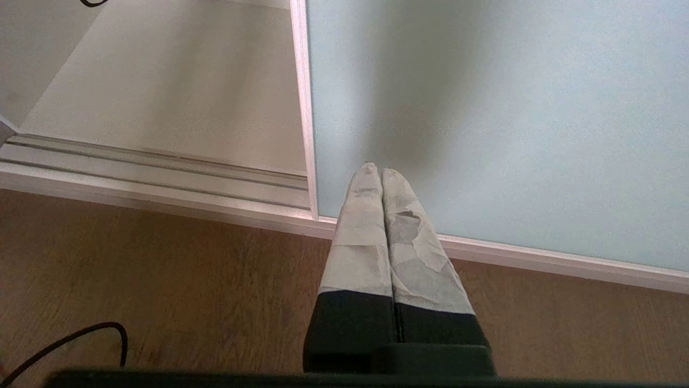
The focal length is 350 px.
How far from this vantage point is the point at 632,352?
68.1 centimetres

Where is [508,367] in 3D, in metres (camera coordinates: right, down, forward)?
(0.307, 0.327, 0.655)

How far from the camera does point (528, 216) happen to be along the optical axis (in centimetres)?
53.6

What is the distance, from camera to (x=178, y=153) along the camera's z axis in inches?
28.51

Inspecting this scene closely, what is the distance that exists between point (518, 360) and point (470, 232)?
274 mm

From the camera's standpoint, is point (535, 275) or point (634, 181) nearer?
point (634, 181)

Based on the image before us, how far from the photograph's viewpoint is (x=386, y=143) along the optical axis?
41.9 centimetres

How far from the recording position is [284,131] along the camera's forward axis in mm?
762

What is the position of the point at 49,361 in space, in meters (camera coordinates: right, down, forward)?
(-0.532, 0.296, 0.610)

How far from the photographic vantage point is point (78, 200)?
0.742 meters

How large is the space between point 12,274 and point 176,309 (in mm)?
333

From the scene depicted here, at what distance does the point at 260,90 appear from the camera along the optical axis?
2.641 feet

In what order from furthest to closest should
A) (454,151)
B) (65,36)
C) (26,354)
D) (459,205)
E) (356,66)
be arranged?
(65,36) → (26,354) → (459,205) → (454,151) → (356,66)

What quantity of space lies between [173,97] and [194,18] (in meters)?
0.262

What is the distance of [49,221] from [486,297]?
0.928 meters

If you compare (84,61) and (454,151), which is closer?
(454,151)

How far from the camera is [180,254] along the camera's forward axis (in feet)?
2.323

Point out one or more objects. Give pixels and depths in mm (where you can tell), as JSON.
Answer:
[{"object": "wooden floor", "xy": [161, 280], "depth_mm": 684}, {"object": "thin black cable", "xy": [70, 339]}]
